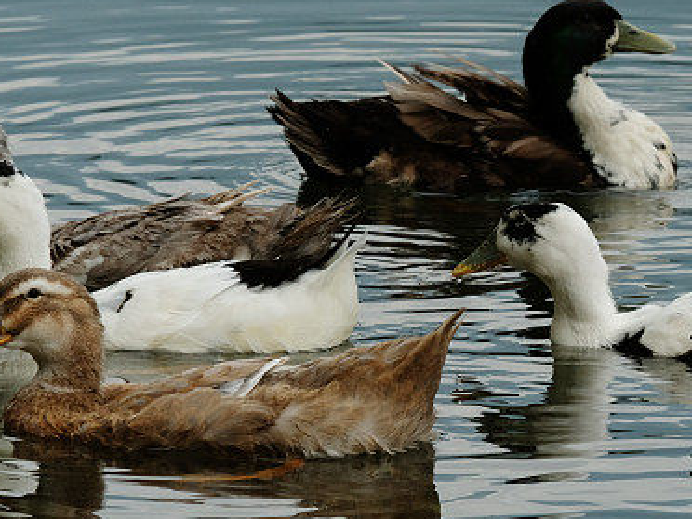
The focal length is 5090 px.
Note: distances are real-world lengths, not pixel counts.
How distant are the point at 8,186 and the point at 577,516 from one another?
235 inches

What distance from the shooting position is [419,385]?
19.7 m

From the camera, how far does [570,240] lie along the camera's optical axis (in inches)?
918

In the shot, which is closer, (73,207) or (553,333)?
(553,333)

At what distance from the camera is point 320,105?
29.3 metres

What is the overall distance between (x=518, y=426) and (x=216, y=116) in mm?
11346

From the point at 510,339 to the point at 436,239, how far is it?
12.4 feet

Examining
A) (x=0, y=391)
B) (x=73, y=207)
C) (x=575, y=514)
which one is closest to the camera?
(x=575, y=514)

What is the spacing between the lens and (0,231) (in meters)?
23.5

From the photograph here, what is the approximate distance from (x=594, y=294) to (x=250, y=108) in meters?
9.53

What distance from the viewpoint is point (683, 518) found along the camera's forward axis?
18.2 metres

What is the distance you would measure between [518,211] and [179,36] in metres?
12.0

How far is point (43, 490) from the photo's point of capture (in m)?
19.1

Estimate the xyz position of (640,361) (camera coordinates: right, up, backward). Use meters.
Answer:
(1.32, -0.46, -22.78)

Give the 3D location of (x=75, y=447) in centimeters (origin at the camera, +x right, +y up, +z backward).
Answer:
(-106, -74, -2003)

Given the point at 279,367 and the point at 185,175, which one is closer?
the point at 279,367

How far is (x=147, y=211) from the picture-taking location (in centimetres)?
2488

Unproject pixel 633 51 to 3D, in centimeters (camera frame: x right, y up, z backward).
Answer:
(171, 124, -3033)

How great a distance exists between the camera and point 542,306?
24.8 metres

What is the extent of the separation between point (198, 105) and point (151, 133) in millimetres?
1525

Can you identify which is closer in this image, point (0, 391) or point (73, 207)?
point (0, 391)

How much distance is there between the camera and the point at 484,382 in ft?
72.0

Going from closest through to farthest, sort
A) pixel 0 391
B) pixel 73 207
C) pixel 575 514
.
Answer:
pixel 575 514, pixel 0 391, pixel 73 207
